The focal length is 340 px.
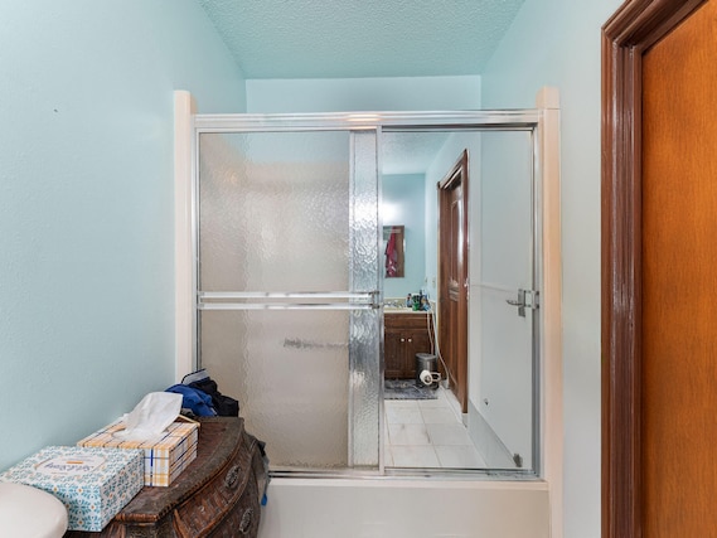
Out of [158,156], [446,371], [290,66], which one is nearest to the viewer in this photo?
[158,156]

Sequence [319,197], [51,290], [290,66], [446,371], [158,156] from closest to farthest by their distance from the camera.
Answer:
[51,290]
[158,156]
[319,197]
[290,66]
[446,371]

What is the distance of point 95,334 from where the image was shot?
103cm

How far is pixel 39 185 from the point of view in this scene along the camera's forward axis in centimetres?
86

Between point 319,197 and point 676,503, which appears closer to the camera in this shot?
point 676,503

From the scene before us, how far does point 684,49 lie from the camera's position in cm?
91

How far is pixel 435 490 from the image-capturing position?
151 cm

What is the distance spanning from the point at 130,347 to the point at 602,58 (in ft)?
6.12

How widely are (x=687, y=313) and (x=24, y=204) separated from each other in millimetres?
1694

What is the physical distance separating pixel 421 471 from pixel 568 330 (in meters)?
0.90

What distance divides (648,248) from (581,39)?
2.67ft

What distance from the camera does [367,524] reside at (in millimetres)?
1504

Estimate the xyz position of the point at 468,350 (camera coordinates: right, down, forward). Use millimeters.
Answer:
(846, 634, 2654)

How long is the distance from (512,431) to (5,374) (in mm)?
2031

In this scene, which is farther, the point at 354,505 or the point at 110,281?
the point at 354,505

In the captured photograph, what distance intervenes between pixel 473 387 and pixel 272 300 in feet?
5.56

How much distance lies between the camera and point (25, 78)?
0.82 m

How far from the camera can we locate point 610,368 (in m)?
1.11

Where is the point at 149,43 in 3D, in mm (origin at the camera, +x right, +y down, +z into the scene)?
(-805, -867, 1301)

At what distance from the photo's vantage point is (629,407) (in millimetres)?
1076

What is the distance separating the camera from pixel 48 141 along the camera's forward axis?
2.89 feet

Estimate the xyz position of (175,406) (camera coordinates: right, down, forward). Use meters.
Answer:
(-0.59, 0.44, 1.09)

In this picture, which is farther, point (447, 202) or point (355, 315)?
point (447, 202)
